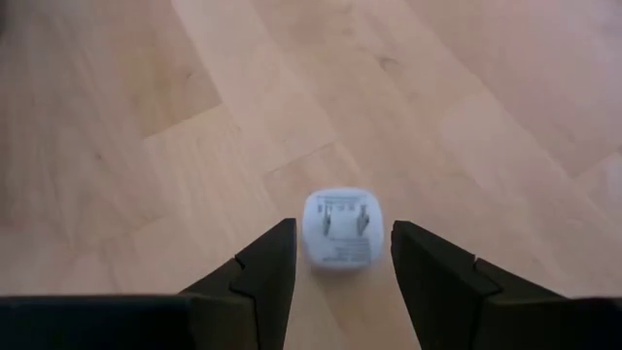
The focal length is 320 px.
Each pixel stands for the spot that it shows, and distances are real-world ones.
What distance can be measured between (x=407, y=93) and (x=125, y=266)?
168 mm

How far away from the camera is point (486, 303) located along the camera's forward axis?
5.6cm

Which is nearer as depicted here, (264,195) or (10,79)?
(264,195)

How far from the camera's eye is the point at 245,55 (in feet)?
0.627

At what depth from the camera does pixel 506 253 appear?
141 millimetres

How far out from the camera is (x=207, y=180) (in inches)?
6.17

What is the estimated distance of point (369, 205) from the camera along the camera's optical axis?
0.379 ft

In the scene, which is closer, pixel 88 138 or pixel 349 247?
pixel 349 247

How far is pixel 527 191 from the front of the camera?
0.154 m

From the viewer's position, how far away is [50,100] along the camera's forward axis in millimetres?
178

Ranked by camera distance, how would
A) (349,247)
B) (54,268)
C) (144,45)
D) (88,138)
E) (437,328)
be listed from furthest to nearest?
(144,45) → (88,138) → (54,268) → (349,247) → (437,328)

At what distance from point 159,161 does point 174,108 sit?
0.110 feet

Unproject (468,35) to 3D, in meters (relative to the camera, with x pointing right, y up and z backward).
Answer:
(0.099, 0.089, -0.198)

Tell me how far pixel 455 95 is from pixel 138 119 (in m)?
0.178

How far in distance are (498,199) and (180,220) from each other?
0.503ft

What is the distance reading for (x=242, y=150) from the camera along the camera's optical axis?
16.4cm

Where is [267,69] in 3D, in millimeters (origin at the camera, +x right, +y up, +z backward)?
(-27, 63, -187)

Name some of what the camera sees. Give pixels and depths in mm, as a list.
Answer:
- small lavender plug charger [336, 228]: 112 mm
